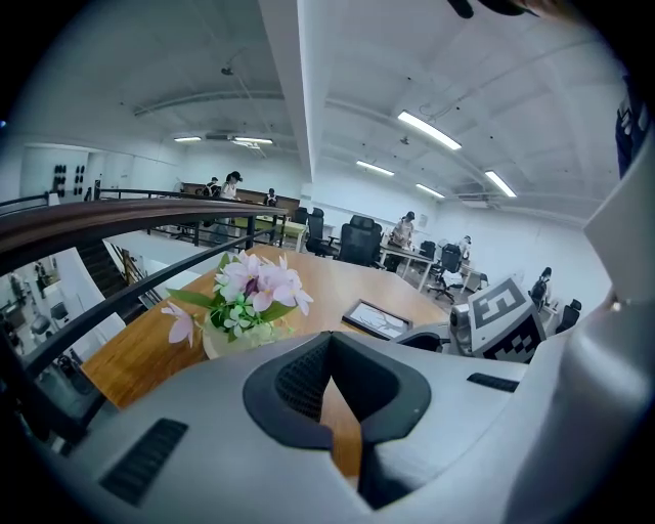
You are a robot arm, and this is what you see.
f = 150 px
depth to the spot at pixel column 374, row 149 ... 4.0 metres.
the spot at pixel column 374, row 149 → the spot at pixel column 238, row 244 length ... 4.9 metres.
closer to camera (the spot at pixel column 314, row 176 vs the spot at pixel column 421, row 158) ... The spot at pixel column 421, row 158.
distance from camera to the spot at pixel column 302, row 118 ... 1.5 metres.
